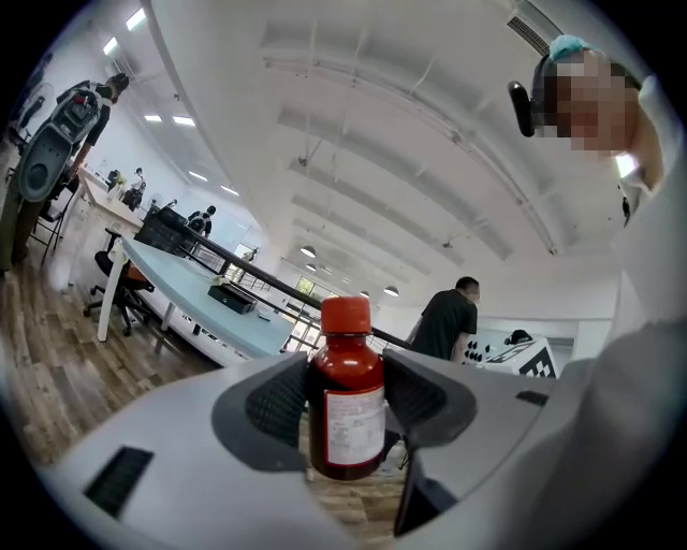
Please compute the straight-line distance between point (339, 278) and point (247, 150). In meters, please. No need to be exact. 6.3 m
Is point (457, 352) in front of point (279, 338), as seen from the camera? Nope
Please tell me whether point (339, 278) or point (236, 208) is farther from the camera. Point (339, 278)
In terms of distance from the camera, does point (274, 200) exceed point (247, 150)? Yep
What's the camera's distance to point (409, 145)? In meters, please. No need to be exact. 2.1 m
